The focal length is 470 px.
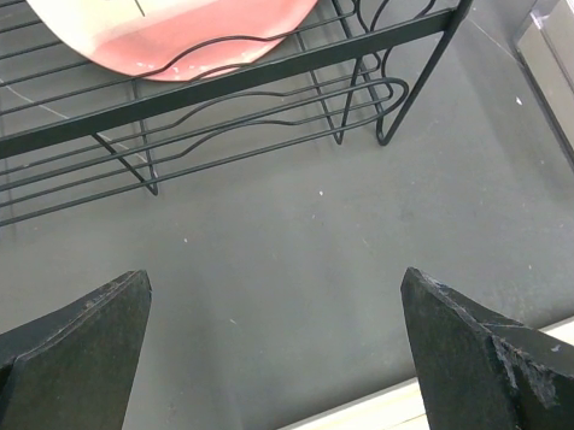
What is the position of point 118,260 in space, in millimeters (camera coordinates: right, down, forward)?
(-123, 33, 338)

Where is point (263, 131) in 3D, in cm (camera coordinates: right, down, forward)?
(-1.8, -6.4, 36.4)

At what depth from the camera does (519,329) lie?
0.319ft

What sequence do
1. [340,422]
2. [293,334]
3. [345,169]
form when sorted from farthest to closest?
1. [345,169]
2. [293,334]
3. [340,422]

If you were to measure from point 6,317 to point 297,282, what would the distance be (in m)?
0.210

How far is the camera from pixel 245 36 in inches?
14.24

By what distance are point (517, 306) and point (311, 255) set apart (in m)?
0.143

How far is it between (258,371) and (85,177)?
0.196m

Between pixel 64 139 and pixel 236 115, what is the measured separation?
0.172 meters

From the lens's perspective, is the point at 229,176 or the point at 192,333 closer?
the point at 192,333

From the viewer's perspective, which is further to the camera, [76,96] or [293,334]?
[76,96]

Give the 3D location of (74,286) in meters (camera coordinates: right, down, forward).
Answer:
(-0.154, 0.051, 0.333)

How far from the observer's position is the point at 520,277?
1.067 feet

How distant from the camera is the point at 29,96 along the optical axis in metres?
0.381

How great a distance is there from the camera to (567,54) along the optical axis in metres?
0.323

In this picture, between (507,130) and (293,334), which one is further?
(507,130)

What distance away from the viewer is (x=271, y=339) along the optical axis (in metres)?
0.318

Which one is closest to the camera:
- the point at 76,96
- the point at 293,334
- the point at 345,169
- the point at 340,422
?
the point at 340,422

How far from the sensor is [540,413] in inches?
2.86

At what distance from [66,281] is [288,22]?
0.836ft

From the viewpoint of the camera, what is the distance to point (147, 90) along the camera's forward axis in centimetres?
37.6

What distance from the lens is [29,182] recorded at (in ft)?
1.129

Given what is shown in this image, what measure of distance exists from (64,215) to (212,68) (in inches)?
6.33
